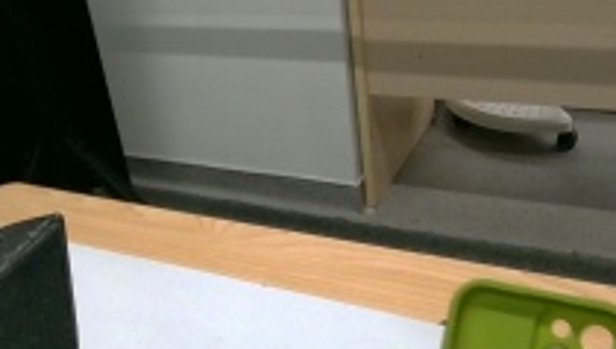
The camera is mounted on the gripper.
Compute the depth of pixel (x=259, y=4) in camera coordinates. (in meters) approximately 1.539 m
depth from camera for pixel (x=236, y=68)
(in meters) approximately 1.659 m
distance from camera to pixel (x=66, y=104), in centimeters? approximately 162.4 cm
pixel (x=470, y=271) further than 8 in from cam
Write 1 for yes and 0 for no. 1
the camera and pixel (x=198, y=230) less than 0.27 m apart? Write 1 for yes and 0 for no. 0
